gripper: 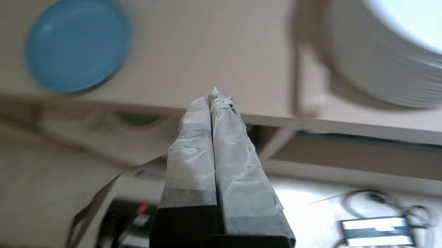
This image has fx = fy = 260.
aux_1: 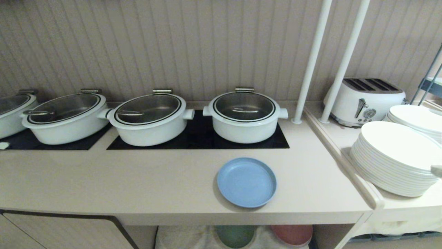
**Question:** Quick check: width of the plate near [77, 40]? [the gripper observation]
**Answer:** approximately 19.7cm

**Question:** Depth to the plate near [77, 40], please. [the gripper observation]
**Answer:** approximately 46.9cm

